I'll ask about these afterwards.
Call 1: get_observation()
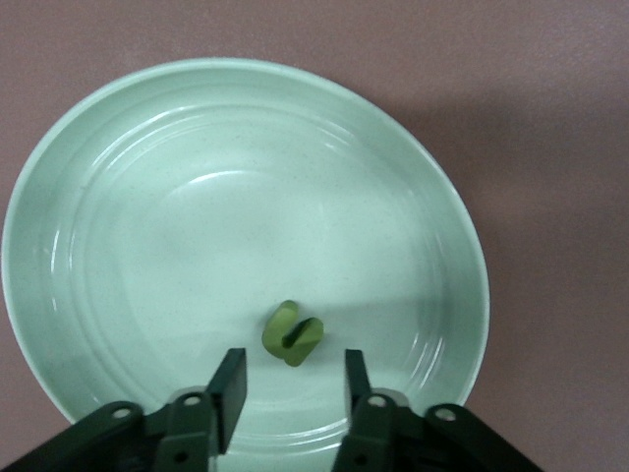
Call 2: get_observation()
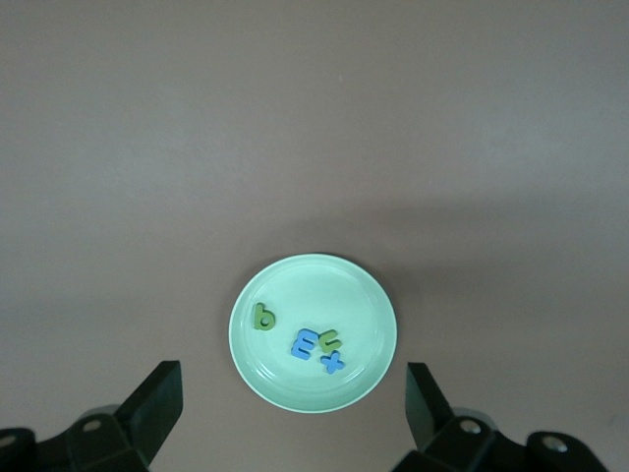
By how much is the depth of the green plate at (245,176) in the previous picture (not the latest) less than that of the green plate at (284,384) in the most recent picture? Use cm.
32.2 centimeters
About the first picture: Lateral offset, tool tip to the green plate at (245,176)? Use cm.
left by 2.0 centimeters
